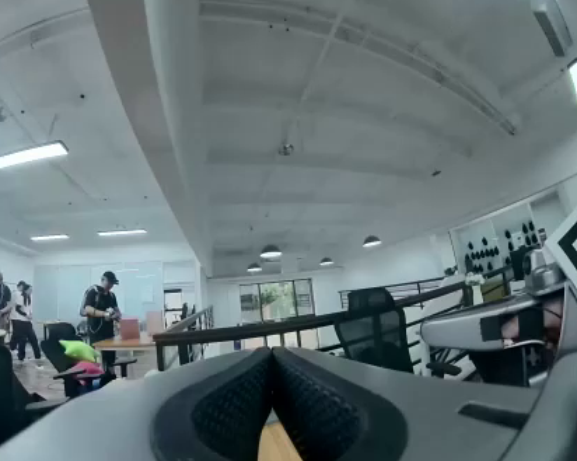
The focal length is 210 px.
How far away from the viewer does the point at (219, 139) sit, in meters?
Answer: 3.160 meters
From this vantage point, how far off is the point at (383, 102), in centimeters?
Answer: 291.6 centimeters
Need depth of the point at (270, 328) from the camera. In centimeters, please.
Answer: 125.6 centimeters
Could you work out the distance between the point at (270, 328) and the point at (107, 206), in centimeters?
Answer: 518.3 centimeters
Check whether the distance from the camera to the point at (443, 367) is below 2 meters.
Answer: yes
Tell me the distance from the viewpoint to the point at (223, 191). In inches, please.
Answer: 178.9 inches
